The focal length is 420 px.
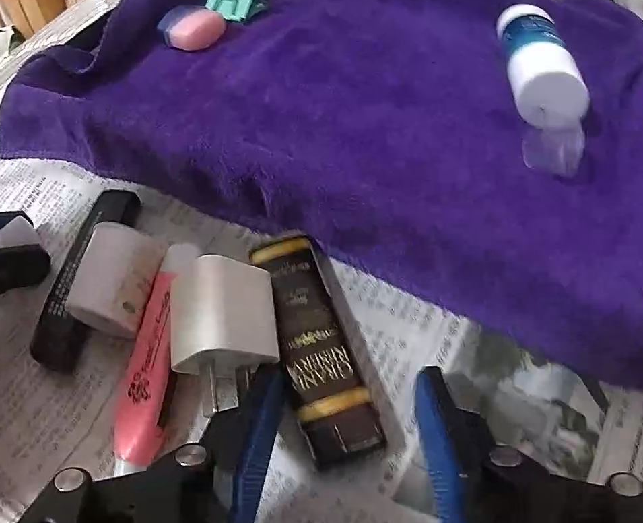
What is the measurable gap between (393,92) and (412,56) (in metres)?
0.038

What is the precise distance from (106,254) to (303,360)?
0.074m

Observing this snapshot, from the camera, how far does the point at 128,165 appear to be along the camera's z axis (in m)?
0.163

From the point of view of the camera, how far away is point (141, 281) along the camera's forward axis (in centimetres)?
12.7

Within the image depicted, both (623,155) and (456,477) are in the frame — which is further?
(623,155)

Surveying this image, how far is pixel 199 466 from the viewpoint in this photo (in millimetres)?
73

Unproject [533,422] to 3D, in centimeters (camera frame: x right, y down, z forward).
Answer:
(6.8, 5.2, 11.4)

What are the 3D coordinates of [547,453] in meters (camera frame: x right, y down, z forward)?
(0.072, 0.061, 0.108)

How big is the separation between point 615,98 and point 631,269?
0.409 ft

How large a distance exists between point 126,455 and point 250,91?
0.564 ft

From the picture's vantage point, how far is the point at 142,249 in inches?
5.14

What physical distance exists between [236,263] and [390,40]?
173 mm

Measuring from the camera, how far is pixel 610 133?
0.171 m

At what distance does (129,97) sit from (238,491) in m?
0.216

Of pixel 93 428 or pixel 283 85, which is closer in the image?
pixel 93 428

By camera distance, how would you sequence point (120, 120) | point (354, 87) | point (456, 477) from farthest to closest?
1. point (354, 87)
2. point (120, 120)
3. point (456, 477)

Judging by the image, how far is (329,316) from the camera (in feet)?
0.422

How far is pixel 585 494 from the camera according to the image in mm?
61

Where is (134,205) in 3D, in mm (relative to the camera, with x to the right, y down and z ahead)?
(-80, -24, 164)

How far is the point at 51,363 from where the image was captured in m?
0.124

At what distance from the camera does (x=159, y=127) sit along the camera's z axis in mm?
139

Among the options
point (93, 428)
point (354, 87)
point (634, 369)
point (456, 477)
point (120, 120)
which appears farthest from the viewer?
point (354, 87)
